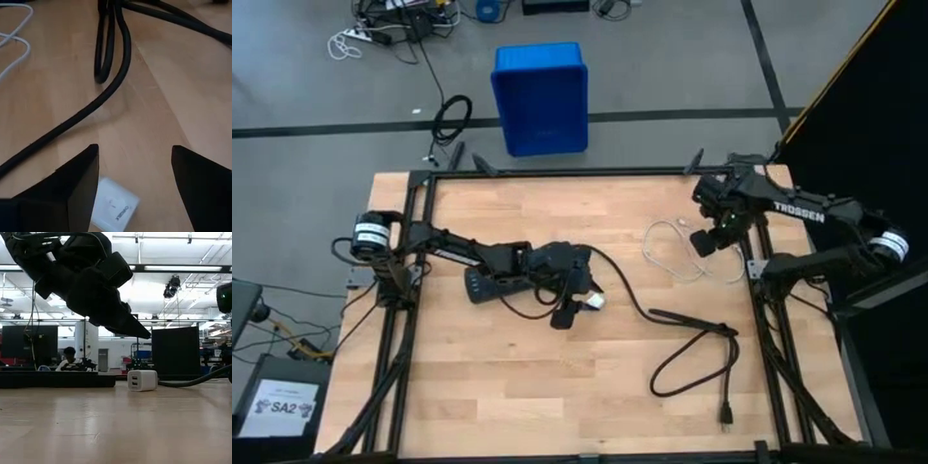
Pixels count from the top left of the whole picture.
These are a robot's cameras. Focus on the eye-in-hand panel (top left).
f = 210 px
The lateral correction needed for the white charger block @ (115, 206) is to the left.
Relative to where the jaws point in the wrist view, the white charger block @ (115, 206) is two inches down.
